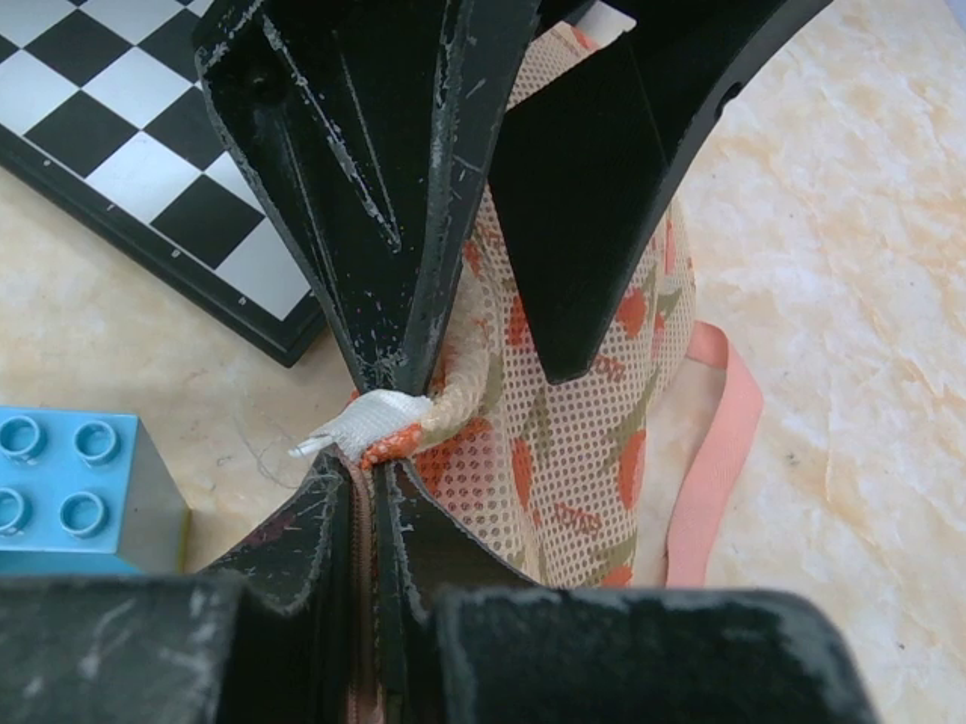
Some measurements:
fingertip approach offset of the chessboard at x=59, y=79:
21.1 cm
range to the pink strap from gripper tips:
22.9 cm
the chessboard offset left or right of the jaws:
left 14.5 cm
